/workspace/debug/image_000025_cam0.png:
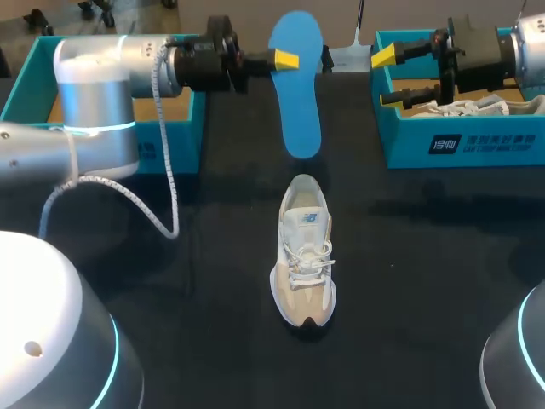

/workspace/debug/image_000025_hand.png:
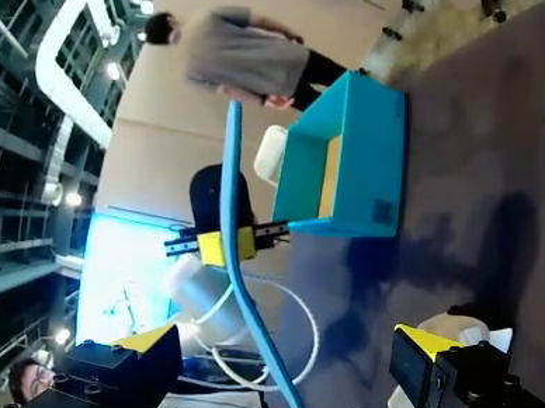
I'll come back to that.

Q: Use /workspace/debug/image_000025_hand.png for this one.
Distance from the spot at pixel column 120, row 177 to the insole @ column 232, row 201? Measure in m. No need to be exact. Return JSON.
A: {"value_m": 2.1}
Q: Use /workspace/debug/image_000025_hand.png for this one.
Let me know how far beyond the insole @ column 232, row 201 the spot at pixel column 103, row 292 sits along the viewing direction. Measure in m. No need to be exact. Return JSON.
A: {"value_m": 1.5}
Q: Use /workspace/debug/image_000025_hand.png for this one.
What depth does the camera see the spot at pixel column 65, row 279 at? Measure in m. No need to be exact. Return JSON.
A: {"value_m": 5.1}
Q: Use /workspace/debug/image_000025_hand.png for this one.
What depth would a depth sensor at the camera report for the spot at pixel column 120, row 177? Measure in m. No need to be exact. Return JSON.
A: {"value_m": 2.0}
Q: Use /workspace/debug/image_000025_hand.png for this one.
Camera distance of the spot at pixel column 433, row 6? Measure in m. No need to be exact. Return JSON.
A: {"value_m": 1.5}
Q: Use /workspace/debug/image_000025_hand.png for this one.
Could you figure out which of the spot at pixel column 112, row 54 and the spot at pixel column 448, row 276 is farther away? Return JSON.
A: {"value": "spot at pixel column 112, row 54"}
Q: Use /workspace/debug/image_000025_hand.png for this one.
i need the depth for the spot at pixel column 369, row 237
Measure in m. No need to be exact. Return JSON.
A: {"value_m": 0.6}
